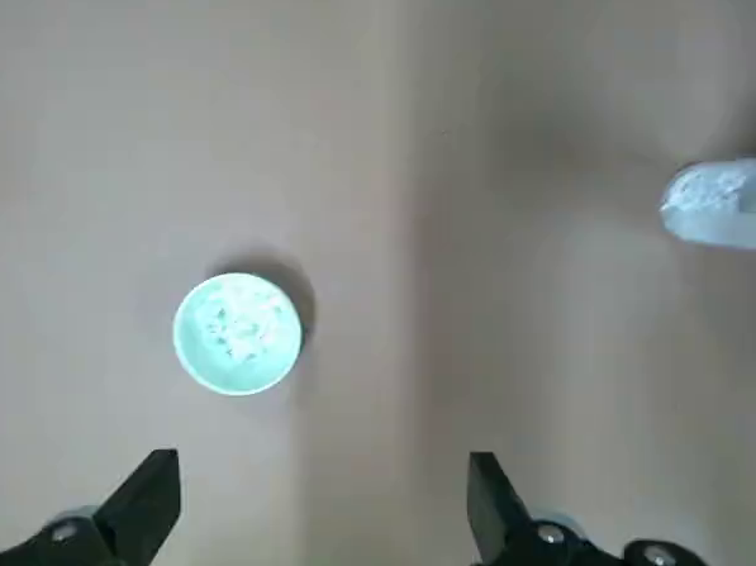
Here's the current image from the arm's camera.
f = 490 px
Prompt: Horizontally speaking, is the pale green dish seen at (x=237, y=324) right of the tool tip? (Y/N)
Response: N

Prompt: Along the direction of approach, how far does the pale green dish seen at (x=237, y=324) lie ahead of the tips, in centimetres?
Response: 41.2 centimetres

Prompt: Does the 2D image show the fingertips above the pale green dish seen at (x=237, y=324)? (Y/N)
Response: N

